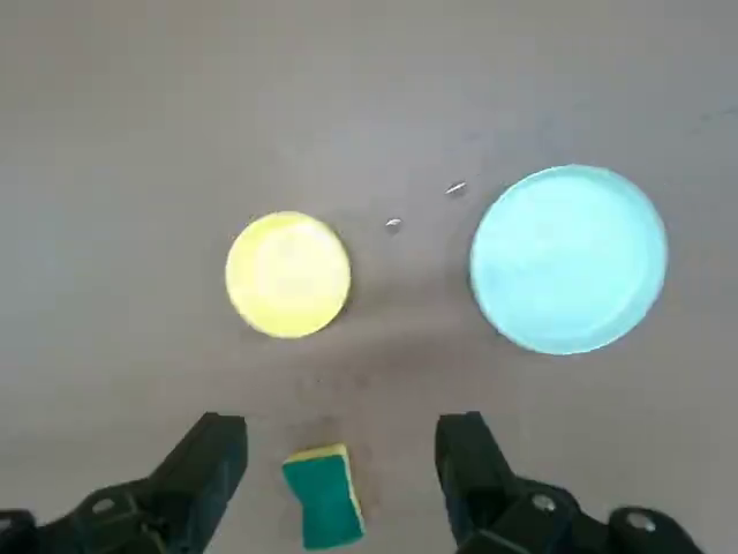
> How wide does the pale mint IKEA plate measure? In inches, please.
7.3
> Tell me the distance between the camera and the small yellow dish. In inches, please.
18.3
